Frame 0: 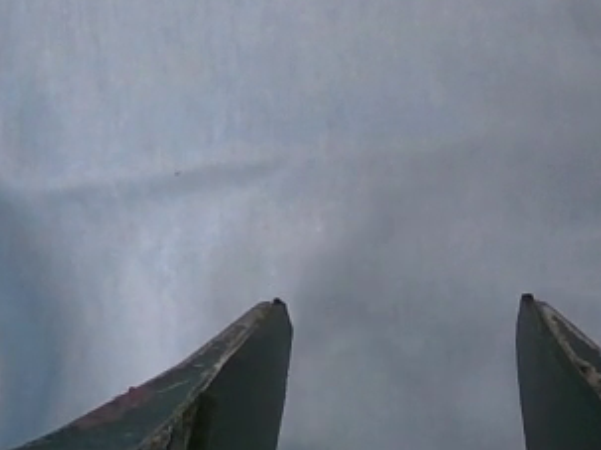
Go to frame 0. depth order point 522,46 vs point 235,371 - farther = point 522,46
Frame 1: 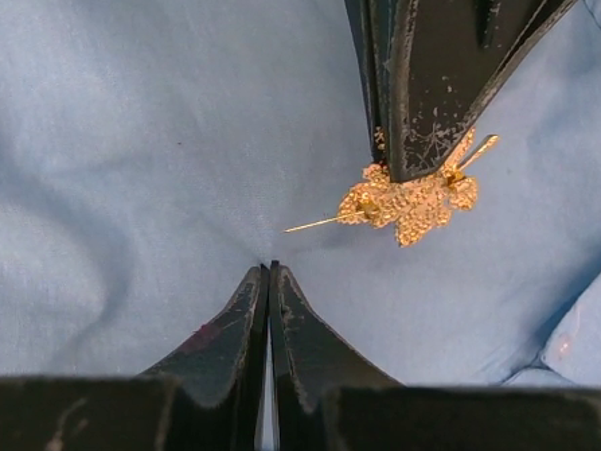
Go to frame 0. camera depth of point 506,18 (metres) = 0.154
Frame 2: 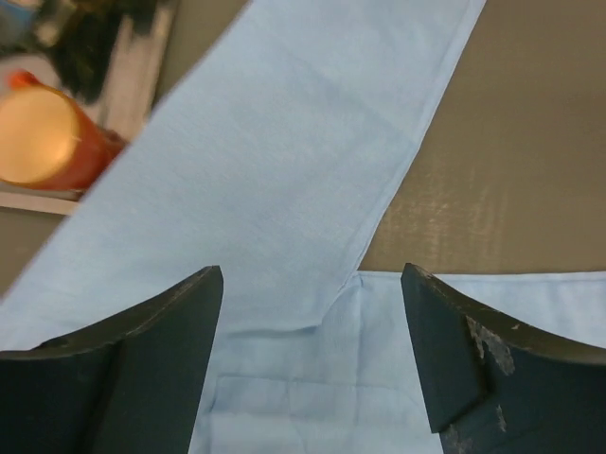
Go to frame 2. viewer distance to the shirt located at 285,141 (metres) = 0.258
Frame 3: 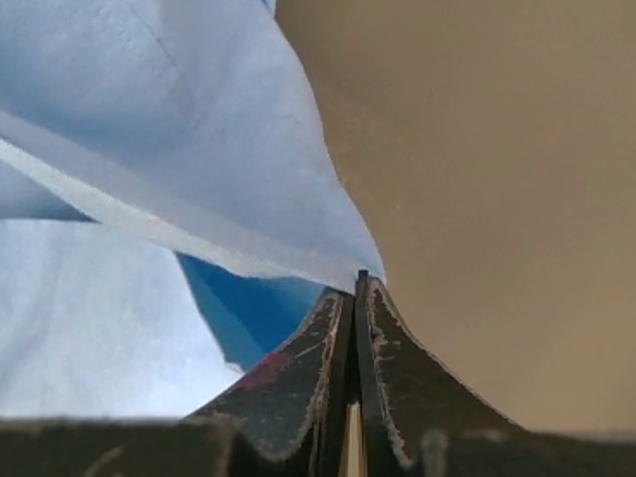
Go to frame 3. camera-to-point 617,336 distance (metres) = 0.376
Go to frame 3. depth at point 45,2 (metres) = 0.218
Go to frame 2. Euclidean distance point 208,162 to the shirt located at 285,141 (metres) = 0.056
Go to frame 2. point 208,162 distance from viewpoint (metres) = 0.260
